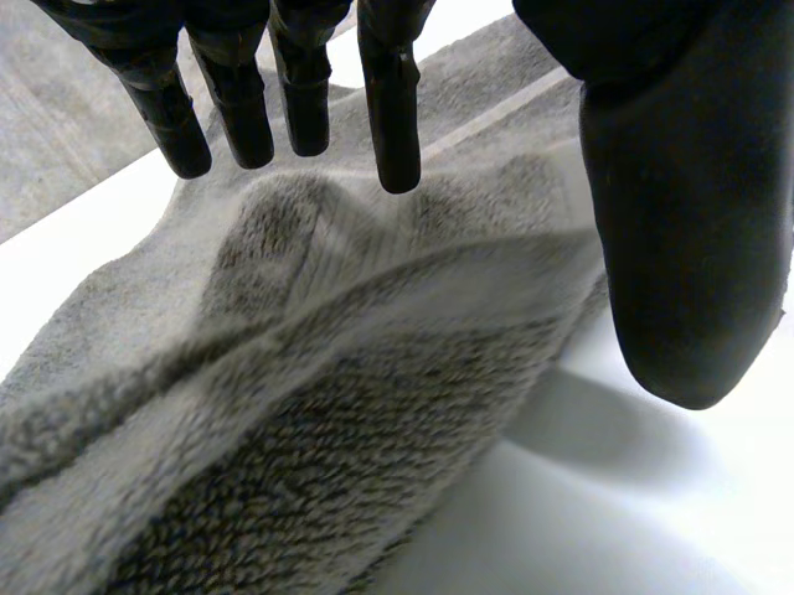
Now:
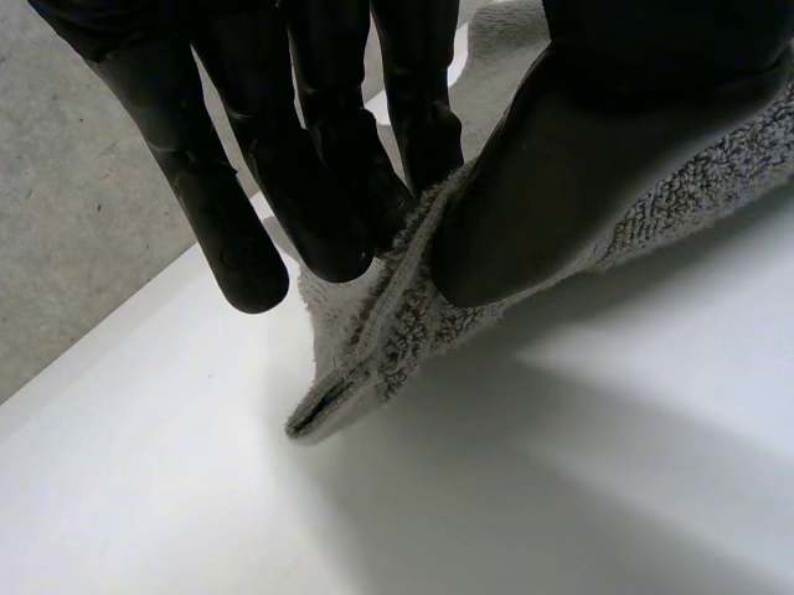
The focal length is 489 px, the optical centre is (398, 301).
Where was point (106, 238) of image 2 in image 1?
out of view
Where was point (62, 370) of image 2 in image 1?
out of view
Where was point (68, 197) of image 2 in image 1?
out of view
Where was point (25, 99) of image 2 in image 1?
out of view
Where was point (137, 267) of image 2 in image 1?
out of view
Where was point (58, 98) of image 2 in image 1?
out of view
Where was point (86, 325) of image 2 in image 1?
out of view
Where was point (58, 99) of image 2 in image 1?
out of view
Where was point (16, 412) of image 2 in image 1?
out of view
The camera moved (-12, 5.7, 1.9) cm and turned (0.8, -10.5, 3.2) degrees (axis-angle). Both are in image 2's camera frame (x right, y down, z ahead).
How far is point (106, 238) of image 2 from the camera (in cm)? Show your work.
Same point in image 1: out of view, so can't triangulate
Depth by eye ≈ 57.3 cm
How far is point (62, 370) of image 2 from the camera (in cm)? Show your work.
Same point in image 1: out of view, so can't triangulate
Depth by eye ≈ 50.7 cm
